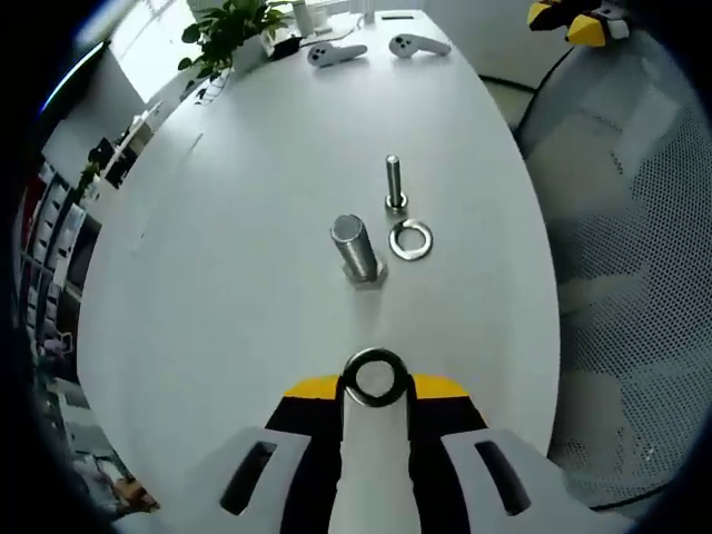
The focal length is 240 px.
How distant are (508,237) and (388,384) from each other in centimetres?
16.1

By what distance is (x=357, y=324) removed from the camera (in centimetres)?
17.8

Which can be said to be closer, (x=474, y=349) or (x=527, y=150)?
(x=474, y=349)

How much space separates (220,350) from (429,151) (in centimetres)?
29.7

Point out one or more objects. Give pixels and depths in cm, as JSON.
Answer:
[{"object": "white table", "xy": [245, 223], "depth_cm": 23.1}, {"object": "thick threaded stud", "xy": [356, 248], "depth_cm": 13.7}]

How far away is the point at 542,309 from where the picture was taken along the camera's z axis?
160mm

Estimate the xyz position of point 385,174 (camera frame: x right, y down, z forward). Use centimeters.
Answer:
(1.5, -9.8, 22.3)

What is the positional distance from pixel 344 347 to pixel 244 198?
0.210 m

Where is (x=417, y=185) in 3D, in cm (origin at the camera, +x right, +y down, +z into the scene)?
(4.5, -8.3, 21.4)

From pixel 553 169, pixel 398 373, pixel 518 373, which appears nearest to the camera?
pixel 398 373

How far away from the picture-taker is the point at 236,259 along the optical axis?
216 mm

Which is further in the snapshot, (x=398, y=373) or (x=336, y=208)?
(x=336, y=208)

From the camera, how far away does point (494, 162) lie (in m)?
0.213

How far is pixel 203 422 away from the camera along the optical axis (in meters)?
0.161

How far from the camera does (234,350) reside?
0.184 metres

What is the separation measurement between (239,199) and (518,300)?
31.4cm

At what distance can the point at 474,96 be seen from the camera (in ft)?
0.864

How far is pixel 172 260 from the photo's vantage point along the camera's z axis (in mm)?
237
